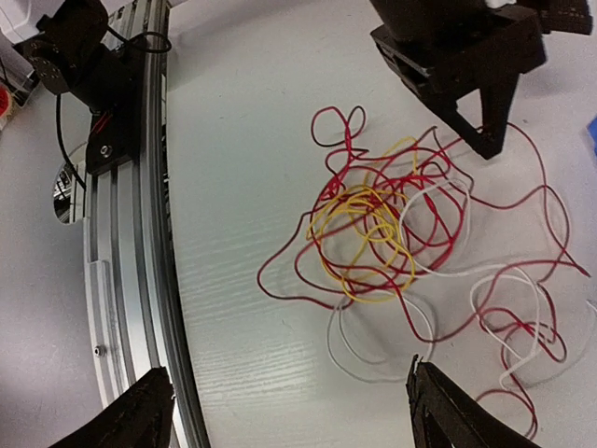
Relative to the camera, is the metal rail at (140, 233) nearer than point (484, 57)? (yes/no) No
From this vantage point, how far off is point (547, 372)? ~16.9 cm
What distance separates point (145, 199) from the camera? ~27.5 cm
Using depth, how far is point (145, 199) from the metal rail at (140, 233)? ~3.3 cm
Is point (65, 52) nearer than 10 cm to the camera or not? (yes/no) No
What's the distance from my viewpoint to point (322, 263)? ~23.3 cm
